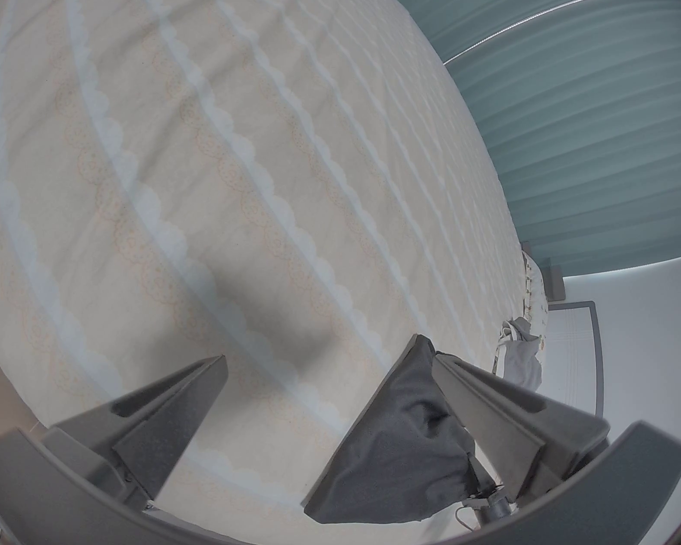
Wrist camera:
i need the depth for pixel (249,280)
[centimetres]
14.0 centimetres

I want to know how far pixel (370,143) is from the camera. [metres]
0.241 metres

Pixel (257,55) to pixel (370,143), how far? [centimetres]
15.7 centimetres

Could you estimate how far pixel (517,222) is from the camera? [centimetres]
134.2 centimetres

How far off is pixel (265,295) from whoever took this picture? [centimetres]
14.7 centimetres

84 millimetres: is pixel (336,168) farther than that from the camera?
yes

